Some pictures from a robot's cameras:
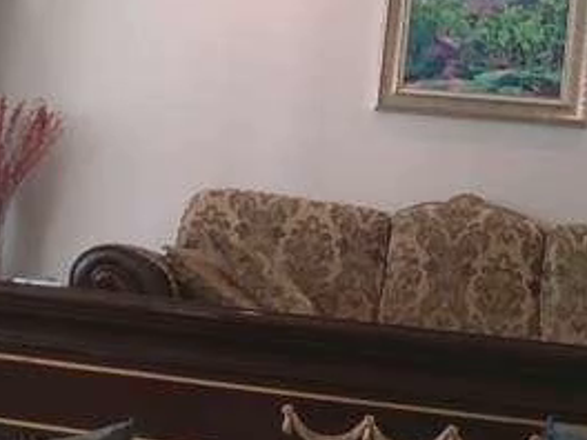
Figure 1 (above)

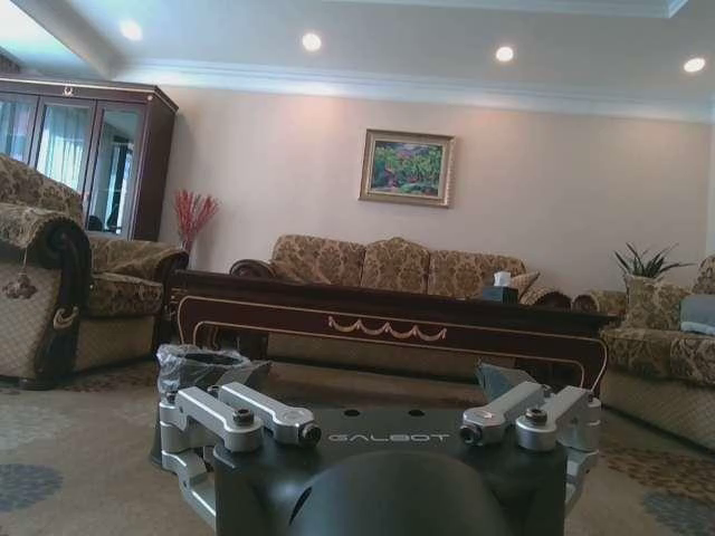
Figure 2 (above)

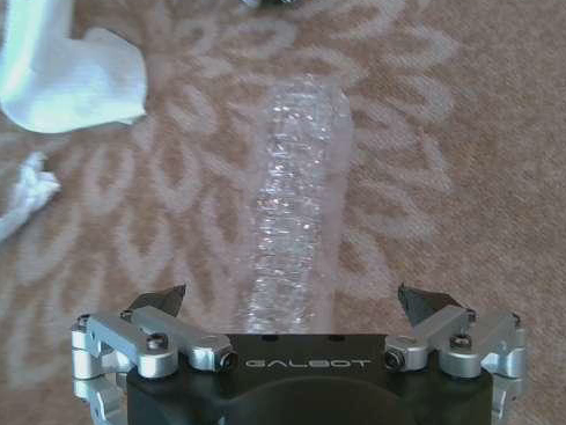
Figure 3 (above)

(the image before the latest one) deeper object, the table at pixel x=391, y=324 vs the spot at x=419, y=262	The spot at x=419, y=262
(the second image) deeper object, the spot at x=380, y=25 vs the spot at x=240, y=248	The spot at x=240, y=248
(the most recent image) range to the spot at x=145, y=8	0.4 meters
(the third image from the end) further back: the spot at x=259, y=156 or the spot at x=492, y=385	The spot at x=259, y=156
